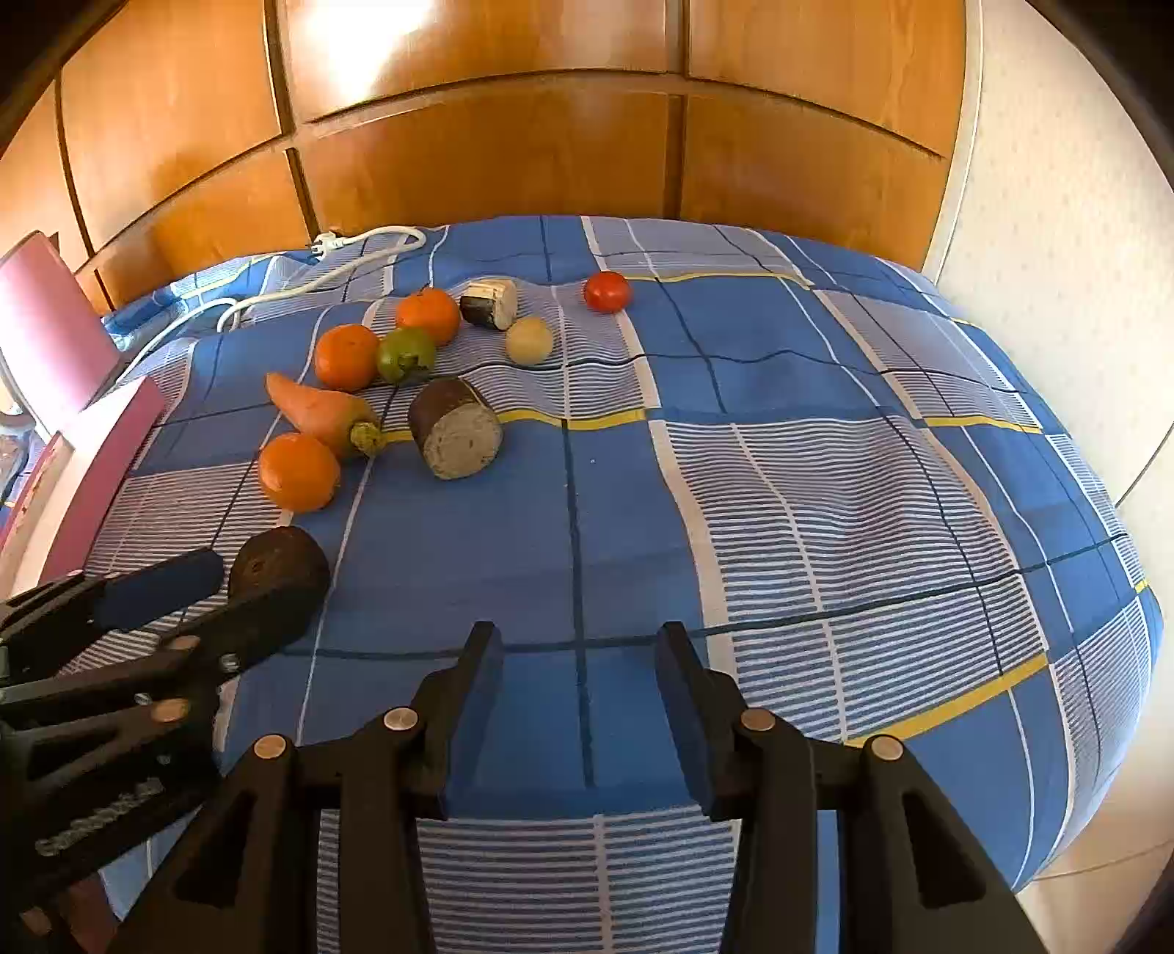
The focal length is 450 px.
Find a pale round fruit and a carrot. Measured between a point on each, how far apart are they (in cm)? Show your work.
Pale round fruit: pixel (527, 339), depth ~ 22.0 cm
Carrot: pixel (344, 422), depth ~ 17.5 cm
Difference in the image plane ~ 9.1 cm
Depth difference = 22.0 - 17.5 = 4.5 cm
Straight-line distance = sqrt(difference in the image plane**2 + depth difference**2) = sqrt(9.1**2 + 4.5**2) = 10.2 cm
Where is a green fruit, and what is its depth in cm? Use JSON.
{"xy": [405, 349], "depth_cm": 21.0}
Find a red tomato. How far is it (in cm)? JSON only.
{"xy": [605, 293], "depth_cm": 25.1}
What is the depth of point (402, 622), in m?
0.140
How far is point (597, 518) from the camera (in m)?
0.164
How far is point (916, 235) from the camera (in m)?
0.386
